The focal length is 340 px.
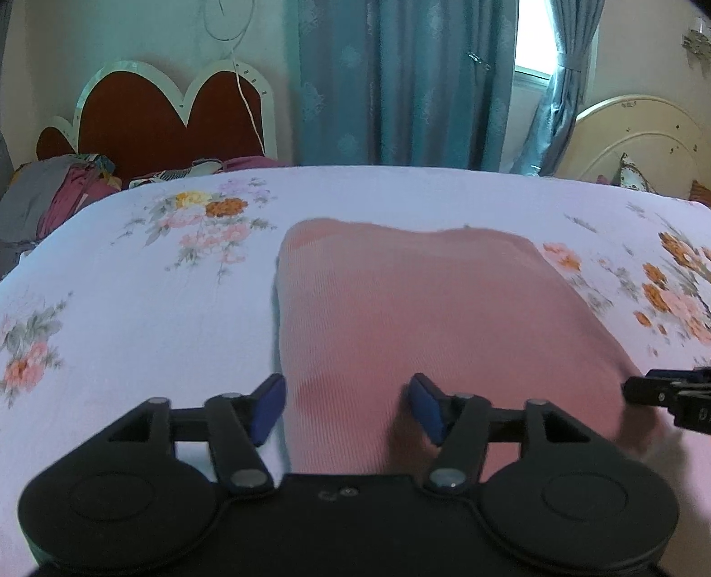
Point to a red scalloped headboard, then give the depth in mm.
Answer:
(167, 117), 1135 mm

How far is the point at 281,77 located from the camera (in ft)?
3.736

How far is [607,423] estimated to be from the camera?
0.509ft

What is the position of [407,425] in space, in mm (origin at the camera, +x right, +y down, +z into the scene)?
(24, 64, 147)

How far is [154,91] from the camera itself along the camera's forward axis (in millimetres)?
1057

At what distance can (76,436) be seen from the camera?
15.5cm

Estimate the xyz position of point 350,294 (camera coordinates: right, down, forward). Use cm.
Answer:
(-0.3, 0.4, 20.9)

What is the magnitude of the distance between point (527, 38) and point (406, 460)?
1.626m

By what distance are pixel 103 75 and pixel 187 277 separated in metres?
1.501

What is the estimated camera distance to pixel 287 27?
39.78 inches

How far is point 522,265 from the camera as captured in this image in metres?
0.265

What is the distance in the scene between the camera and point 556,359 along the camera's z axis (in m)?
0.189

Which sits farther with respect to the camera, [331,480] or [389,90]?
[389,90]

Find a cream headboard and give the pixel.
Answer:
(642, 140)

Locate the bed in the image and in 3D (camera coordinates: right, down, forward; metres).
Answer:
(130, 321), at (-0.199, 0.027, 0.249)

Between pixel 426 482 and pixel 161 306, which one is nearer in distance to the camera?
pixel 426 482

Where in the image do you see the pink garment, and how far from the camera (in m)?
[425, 321], 0.200 m

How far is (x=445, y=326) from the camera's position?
20.0 cm

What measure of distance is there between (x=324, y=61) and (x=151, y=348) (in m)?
1.211

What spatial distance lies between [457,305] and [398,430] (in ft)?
0.333

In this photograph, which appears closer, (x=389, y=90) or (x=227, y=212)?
(x=227, y=212)
